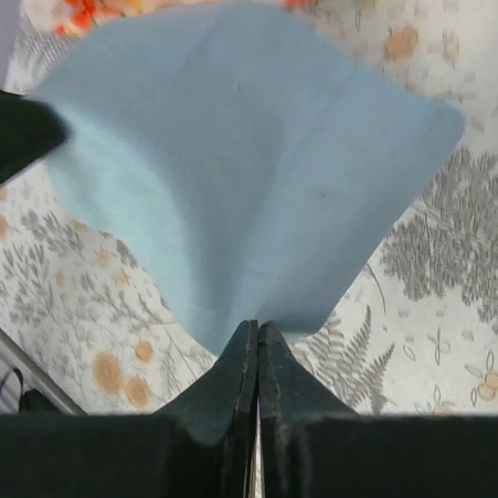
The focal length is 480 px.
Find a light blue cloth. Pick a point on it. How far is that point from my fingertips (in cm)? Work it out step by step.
Where the fingertips would meet: pixel (259, 329), depth ≈ 14.9 cm
Light blue cloth: pixel (249, 157), depth ≈ 15.3 cm
Forward = object depth − fingertip depth = 15.3 − 14.9 = 0.4 cm
Right of the fingertips ≈ -0.3 cm
Down from the fingertips ≈ -5.5 cm
Straight-line distance = √(forward² + right² + down²) = √(0.4² + (-0.3)² + (-5.5)²) = 5.5 cm
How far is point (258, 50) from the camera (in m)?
0.149
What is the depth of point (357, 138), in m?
0.158
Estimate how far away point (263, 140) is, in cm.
15.4
